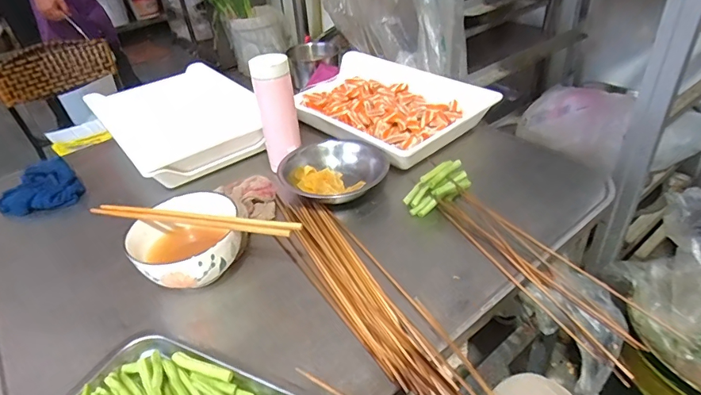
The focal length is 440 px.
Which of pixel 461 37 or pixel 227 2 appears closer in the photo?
pixel 461 37

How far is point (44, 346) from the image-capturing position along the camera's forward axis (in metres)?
0.491

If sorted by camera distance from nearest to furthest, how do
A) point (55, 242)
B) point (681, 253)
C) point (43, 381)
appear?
1. point (43, 381)
2. point (55, 242)
3. point (681, 253)

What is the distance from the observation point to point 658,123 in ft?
2.319

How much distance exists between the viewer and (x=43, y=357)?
480mm

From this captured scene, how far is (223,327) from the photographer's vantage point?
50.0 cm

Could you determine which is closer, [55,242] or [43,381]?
[43,381]

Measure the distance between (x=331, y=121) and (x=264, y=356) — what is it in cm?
41.9

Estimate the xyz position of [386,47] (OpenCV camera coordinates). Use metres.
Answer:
(0.077, -0.323, 0.950)

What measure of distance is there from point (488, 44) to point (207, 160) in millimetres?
1016

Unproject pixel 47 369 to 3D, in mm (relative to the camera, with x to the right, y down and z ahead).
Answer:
(-322, 182, 469)

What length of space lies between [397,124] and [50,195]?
0.586 m

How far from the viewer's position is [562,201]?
2.058 feet

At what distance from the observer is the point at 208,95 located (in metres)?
0.856

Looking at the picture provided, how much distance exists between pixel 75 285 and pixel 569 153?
0.992 meters

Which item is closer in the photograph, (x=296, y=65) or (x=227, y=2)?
(x=296, y=65)

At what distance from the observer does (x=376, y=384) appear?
41.6 cm

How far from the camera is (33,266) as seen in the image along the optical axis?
1.956 feet

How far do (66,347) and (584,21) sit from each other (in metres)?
1.477

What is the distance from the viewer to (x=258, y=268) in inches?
22.37

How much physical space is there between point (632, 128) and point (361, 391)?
2.077ft

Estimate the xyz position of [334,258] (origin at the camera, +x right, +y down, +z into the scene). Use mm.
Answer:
(-21, 78, 560)

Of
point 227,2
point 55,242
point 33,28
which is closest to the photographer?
point 55,242
